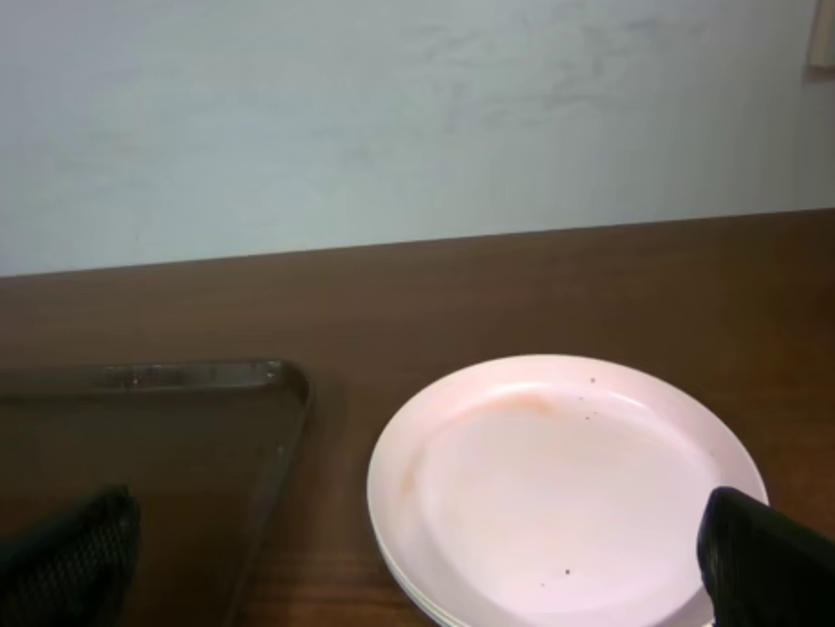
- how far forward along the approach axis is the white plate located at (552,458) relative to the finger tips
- 0.189 m
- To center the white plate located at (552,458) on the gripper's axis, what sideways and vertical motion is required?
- 0.075 m right; 0.145 m down
